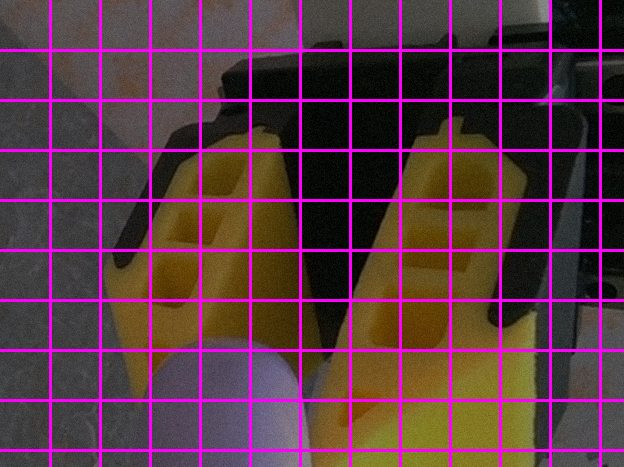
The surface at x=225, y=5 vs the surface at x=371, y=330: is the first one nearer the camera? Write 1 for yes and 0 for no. 0
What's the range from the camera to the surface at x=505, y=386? 9.2 centimetres
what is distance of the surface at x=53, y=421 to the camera 39.0 centimetres
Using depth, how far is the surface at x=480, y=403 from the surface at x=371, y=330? 1.7 centimetres
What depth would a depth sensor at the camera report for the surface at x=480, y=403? 9.2 centimetres
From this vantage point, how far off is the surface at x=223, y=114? 14.7 centimetres
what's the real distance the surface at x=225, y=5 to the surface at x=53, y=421 44.3 centimetres
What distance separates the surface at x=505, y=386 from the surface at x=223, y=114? 8.5 centimetres
